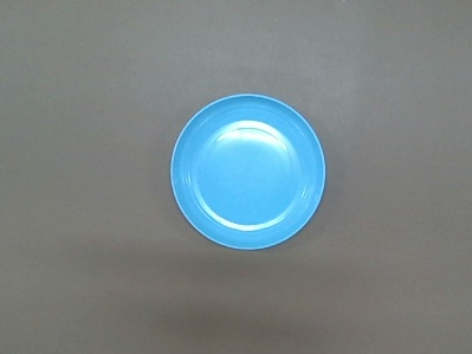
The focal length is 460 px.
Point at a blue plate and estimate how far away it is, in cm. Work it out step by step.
Location: (247, 171)
Opposite edges: (193, 116), (302, 226)
Size in pixels = sqrt((302 - 193)**2 + (226 - 116)**2) = 155 px
Physical size ~ 19.8 cm
Depth = focal length * physical size / size in pixels = 460 * 19.8 / 155 = 58.8 cm
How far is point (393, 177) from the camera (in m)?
0.616
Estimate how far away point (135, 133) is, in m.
0.599
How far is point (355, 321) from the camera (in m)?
0.654
